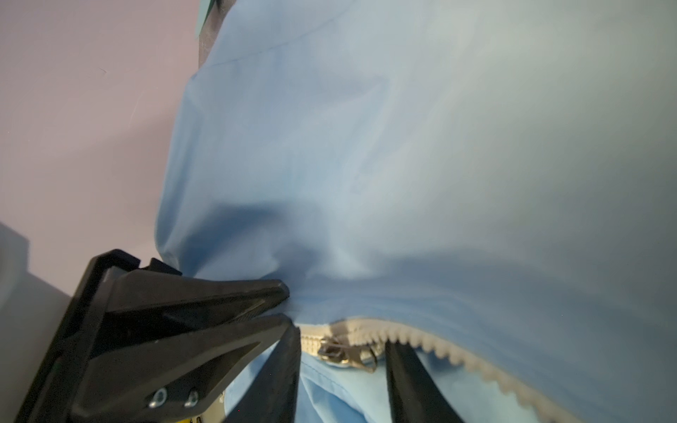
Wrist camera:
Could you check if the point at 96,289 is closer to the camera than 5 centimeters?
no

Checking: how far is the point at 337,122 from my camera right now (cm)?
10.8 centimeters

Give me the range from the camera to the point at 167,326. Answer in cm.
12.5 centimeters

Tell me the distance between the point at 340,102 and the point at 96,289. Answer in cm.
15.4 centimeters

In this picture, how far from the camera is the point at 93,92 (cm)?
39.3 centimeters

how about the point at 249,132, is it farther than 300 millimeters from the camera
no

